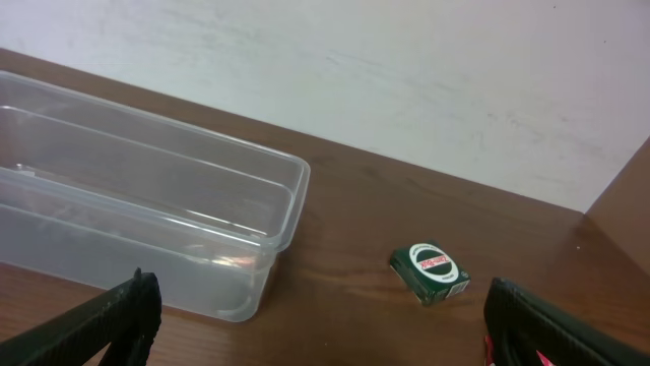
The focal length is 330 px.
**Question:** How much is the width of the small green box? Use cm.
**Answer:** Something like 6.3 cm.

